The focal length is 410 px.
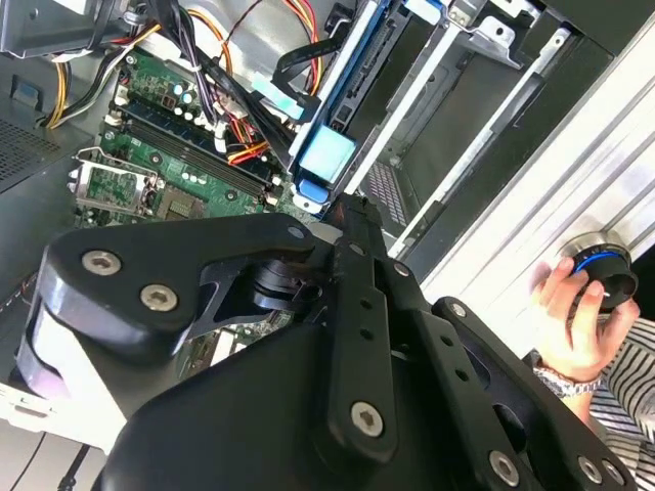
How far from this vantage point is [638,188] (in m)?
0.39

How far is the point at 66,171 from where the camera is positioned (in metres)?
0.34

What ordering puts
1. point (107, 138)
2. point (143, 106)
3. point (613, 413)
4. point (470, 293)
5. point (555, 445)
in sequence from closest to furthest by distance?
point (555, 445) < point (143, 106) < point (107, 138) < point (470, 293) < point (613, 413)

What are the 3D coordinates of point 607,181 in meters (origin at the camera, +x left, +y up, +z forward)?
(-0.275, 0.061, 0.391)

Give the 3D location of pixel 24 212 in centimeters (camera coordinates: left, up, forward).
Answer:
(23.3, 2.4, 31.0)

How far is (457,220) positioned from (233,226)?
0.15 m

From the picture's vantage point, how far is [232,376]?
2.62 inches

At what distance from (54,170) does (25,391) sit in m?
0.18

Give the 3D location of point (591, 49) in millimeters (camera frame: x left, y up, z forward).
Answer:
(-116, 85, 175)

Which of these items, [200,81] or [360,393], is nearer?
[360,393]

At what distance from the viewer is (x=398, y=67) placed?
0.661 feet

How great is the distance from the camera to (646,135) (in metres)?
0.37

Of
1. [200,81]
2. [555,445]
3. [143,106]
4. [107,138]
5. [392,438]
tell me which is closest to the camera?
[392,438]

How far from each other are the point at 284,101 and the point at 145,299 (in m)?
0.15

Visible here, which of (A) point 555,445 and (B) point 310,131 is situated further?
(B) point 310,131

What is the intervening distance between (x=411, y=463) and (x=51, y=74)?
1.361ft

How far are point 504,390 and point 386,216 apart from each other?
171 millimetres

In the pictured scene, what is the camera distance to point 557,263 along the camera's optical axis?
0.43 m

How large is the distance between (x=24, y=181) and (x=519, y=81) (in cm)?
32.5

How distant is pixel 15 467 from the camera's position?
1.19 m

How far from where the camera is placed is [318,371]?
75 millimetres

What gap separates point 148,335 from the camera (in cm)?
6.4

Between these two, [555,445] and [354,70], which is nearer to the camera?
[555,445]
